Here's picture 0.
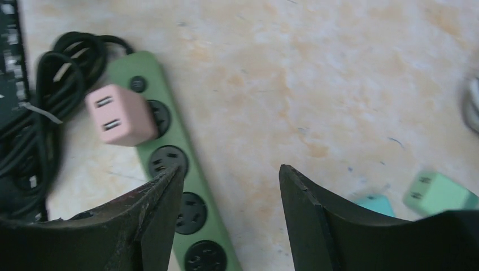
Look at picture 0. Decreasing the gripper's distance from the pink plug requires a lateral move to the left.
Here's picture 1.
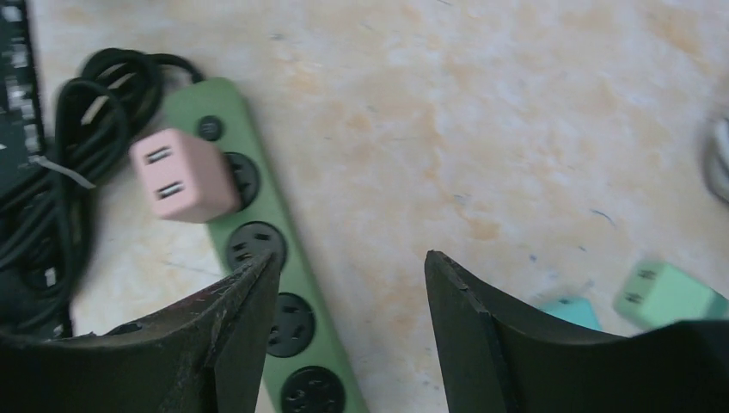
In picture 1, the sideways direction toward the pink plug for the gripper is left.
